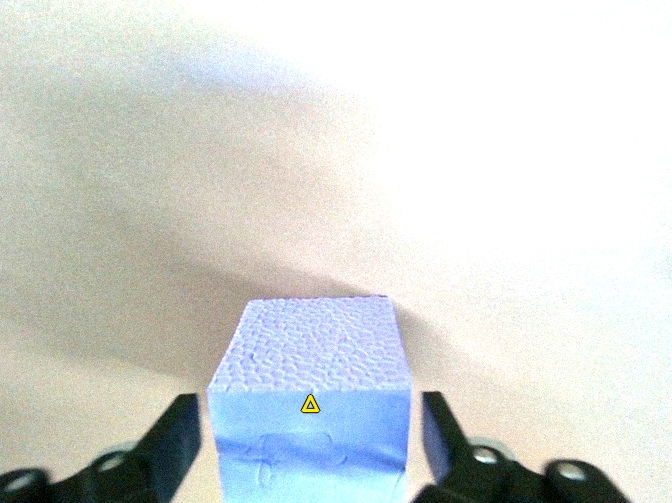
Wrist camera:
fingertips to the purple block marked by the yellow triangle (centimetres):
5.7
